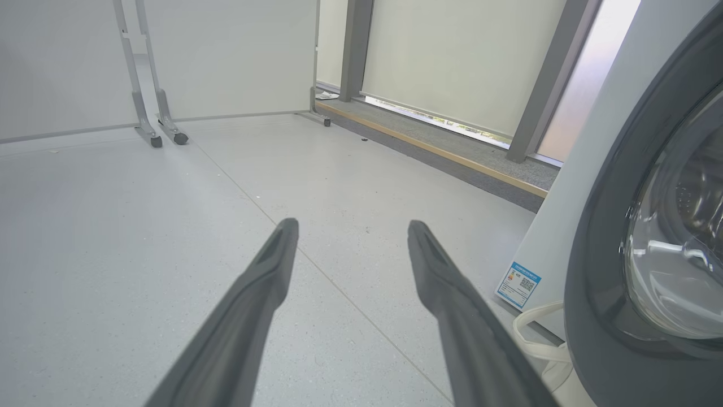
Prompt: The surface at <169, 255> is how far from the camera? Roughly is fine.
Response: From the viewpoint of this photo, the surface at <169, 255> is 76 centimeters away.

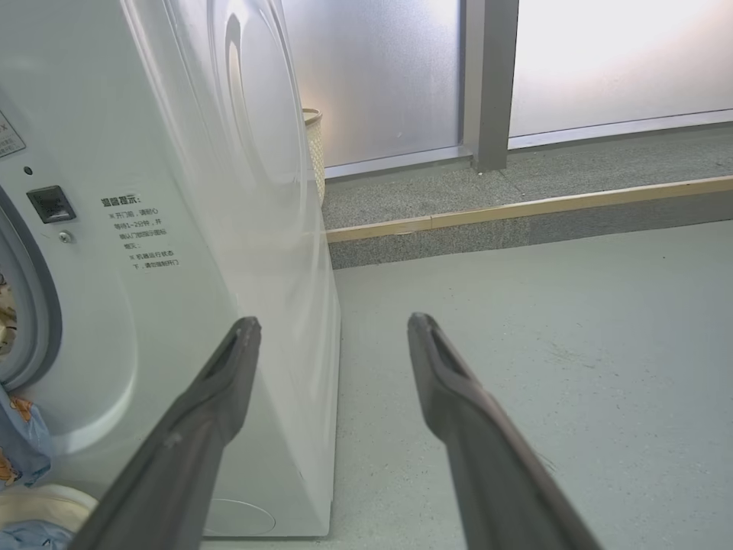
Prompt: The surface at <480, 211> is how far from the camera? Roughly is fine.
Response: From the viewpoint of this photo, the surface at <480, 211> is 96 centimeters away.

